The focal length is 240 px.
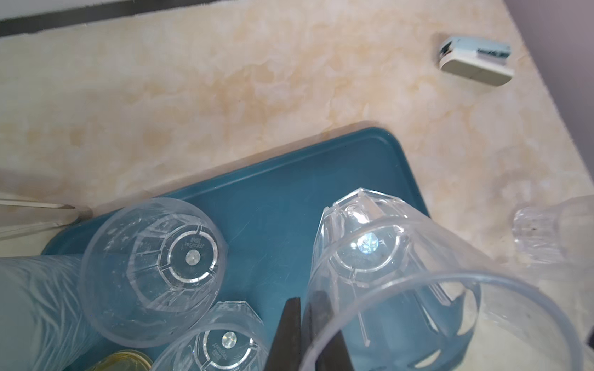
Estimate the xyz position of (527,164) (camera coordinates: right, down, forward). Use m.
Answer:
(0.333, -0.028, 0.332)

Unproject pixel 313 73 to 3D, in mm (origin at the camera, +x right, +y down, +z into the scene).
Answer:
(22, -133, 297)

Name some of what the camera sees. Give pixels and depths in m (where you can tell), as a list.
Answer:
- white stapler [476,60]: 0.312 m
- clear faceted glass [373,254]

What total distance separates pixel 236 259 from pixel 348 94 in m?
0.23

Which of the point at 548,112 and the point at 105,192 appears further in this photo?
the point at 548,112

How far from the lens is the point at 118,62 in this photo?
0.26 metres

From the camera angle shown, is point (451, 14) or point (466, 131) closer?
point (466, 131)

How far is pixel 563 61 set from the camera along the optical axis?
38.2cm

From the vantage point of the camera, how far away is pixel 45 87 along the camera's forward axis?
245mm

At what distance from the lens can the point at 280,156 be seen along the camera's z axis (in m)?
0.27

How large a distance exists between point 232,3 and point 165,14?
0.08m

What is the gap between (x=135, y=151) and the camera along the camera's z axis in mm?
249

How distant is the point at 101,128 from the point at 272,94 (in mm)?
181

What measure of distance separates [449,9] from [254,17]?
0.30 meters

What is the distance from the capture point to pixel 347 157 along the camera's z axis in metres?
0.28

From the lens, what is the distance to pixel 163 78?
0.27 m

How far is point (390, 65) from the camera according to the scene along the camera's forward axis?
31.8 centimetres

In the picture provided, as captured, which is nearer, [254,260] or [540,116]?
[254,260]
